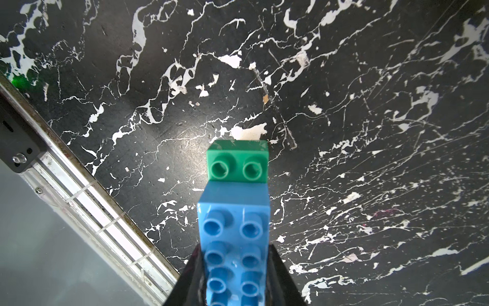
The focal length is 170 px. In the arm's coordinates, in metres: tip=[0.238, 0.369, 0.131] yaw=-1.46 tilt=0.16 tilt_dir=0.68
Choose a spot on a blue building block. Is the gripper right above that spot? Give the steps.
Blue building block: at (233, 206)
Going straight down, the gripper lands at: (239, 252)
Error right in the image: about -0.001 m
Error up in the image: about 0.035 m
Image right, in the arm's axes = (cos(yaw), sin(yaw)) = (cos(-1.46), sin(-1.46)) = (0.111, -0.994)
Image up, in the arm's axes = (-sin(yaw), cos(yaw)) = (0.994, 0.111)
Move = error right * image right + error up * image up = -0.001 * (0.111, -0.994) + 0.035 * (0.994, 0.111) = (0.035, 0.005) m
Goal = tip + move = (0.238, 0.369) + (0.035, 0.005) = (0.273, 0.374) m
Distance to move = sqrt(0.035^2 + 0.005^2) = 0.035 m
Lined up (within 0.02 m)? 0.035 >= 0.02, so no
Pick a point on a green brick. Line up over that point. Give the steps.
Green brick: at (236, 158)
Going straight down, the gripper lands at: (239, 252)
Error right in the image: about -0.002 m
Error up in the image: about 0.048 m
Image right, in the arm's axes = (cos(yaw), sin(yaw)) = (cos(-1.46), sin(-1.46)) = (0.111, -0.994)
Image up, in the arm's axes = (-sin(yaw), cos(yaw)) = (0.994, 0.111)
Move = error right * image right + error up * image up = -0.002 * (0.111, -0.994) + 0.048 * (0.994, 0.111) = (0.047, 0.007) m
Goal = tip + move = (0.238, 0.369) + (0.047, 0.007) = (0.285, 0.376) m
Distance to move = sqrt(0.047^2 + 0.007^2) = 0.048 m
Lined up to begin with (within 0.02 m)? 0.048 >= 0.02, so no
